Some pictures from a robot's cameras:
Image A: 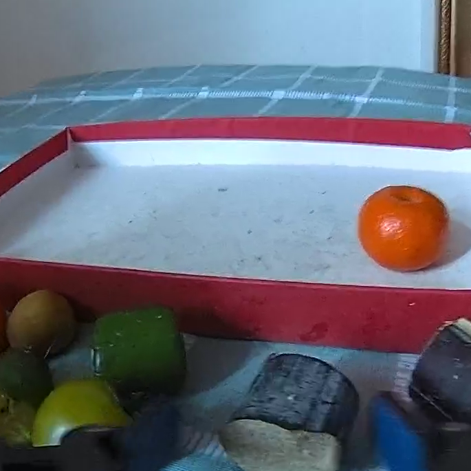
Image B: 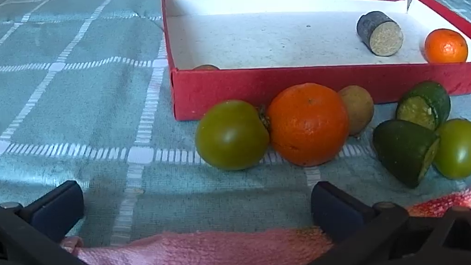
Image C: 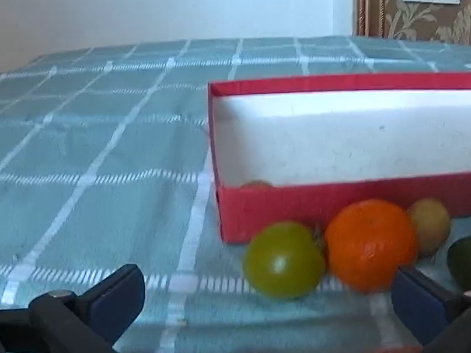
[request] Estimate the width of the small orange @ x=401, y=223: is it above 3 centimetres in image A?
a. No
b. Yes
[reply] b.
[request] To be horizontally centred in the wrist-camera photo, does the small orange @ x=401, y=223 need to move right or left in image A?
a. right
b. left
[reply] b.
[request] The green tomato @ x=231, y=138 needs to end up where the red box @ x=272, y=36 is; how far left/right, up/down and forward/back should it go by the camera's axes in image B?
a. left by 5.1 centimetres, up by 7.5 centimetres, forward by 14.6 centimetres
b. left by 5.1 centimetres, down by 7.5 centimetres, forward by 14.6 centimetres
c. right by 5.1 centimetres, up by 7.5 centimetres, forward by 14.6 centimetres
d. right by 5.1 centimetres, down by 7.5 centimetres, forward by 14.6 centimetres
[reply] c.
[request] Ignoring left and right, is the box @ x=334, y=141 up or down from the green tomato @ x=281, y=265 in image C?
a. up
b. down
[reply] a.
